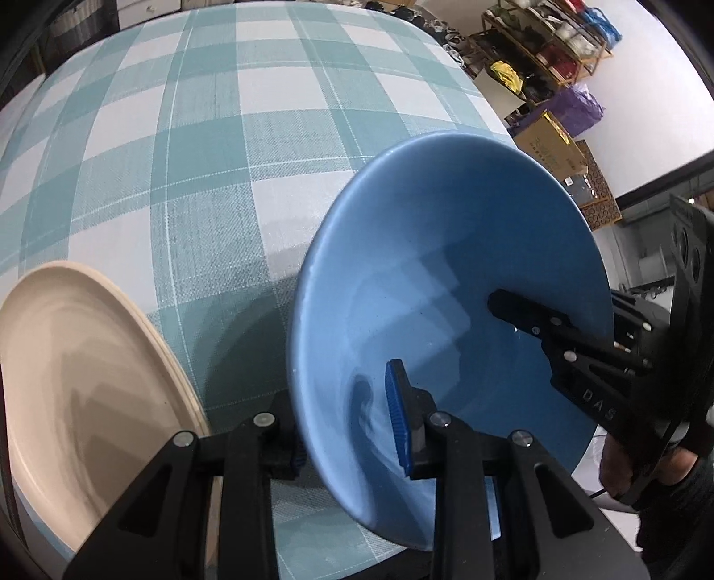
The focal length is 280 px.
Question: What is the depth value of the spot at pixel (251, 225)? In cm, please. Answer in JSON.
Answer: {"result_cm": 16.3}

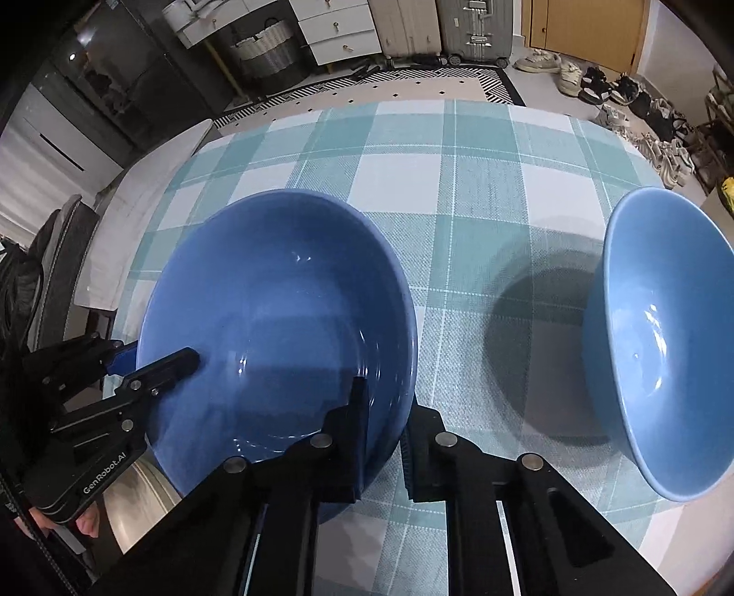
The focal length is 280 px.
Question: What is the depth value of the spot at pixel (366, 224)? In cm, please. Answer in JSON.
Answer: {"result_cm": 11.2}

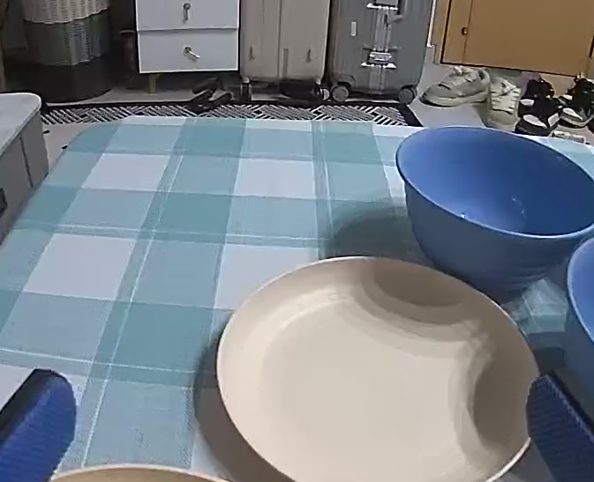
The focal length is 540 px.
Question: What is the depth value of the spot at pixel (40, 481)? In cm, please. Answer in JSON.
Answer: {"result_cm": 8.8}

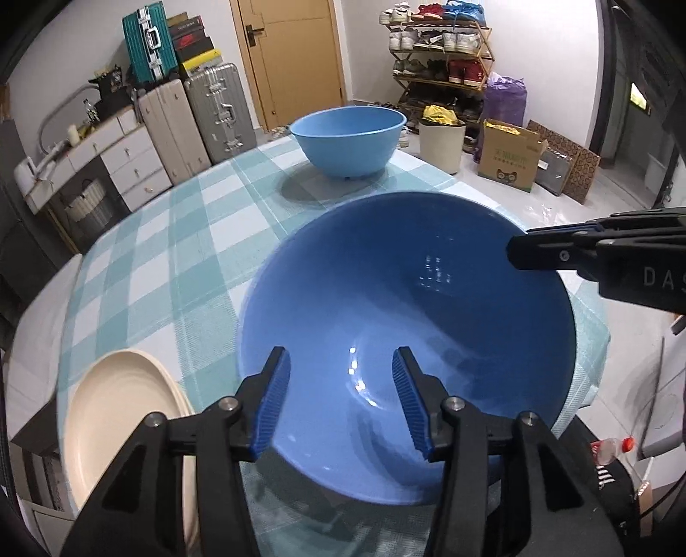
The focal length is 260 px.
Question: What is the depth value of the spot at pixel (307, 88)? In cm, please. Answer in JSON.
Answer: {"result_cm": 188.9}

